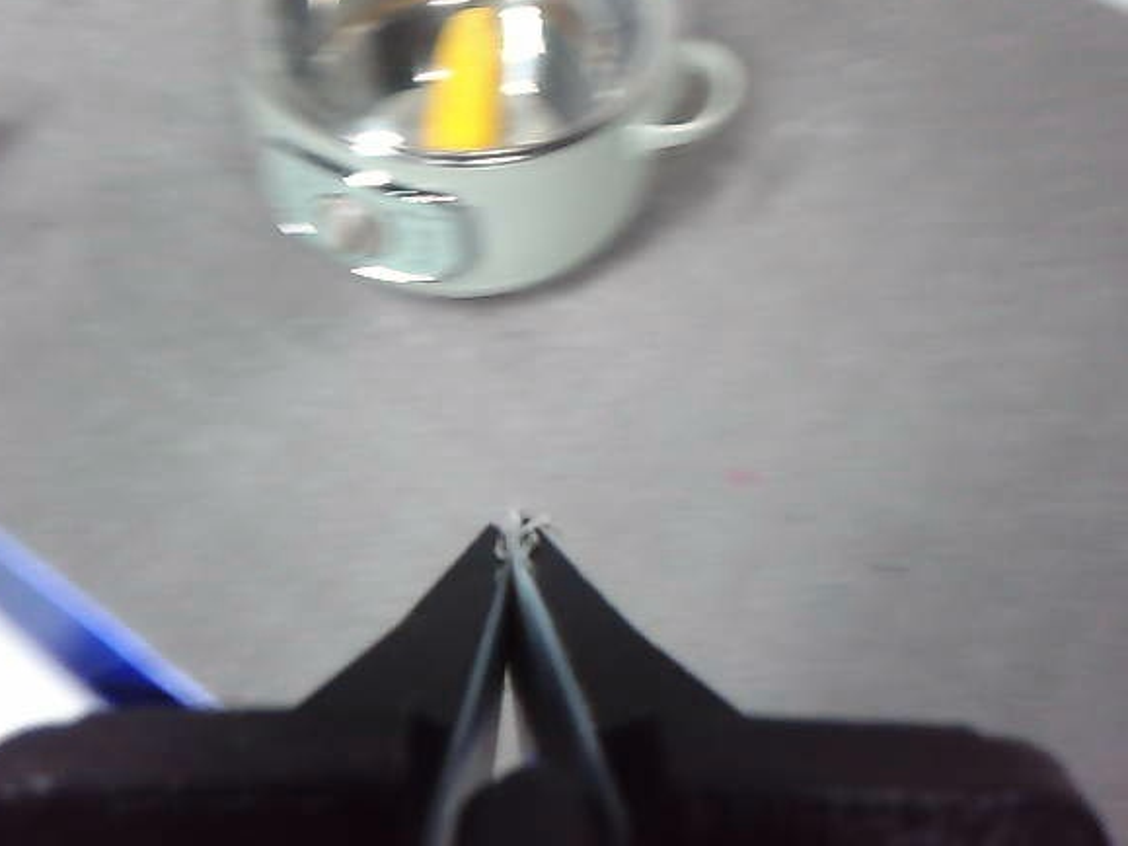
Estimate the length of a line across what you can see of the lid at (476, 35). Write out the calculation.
True size ≈ 22.1 cm
Edge pixels: (248, 35), (669, 35)
Apparent size = 669 - 248 = 421 px
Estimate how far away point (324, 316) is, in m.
0.529
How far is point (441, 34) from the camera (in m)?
0.563
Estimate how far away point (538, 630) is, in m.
0.097
